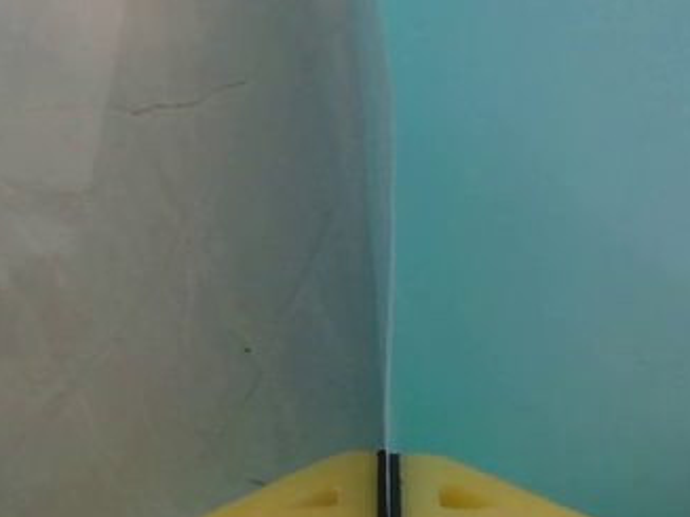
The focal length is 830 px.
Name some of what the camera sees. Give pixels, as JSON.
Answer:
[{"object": "paper plane", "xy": [629, 163]}]

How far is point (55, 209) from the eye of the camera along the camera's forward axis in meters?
0.090

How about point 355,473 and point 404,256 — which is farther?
point 404,256

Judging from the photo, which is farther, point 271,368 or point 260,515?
point 271,368

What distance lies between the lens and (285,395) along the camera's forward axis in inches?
4.42

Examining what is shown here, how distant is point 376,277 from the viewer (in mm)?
123

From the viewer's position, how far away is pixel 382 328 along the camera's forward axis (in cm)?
12.3

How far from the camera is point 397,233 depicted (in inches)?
4.83

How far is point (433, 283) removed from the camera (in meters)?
0.126

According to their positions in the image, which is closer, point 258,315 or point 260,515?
point 260,515

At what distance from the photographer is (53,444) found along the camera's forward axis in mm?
92

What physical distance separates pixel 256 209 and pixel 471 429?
52 millimetres

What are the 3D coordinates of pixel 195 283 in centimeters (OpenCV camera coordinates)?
(-1.8, 0.3, 10.2)

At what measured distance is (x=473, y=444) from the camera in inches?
5.20

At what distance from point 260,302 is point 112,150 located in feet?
0.091

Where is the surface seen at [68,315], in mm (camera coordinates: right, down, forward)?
(-30, 6, 92)

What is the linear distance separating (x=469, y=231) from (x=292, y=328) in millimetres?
33

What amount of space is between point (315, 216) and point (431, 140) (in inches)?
0.89
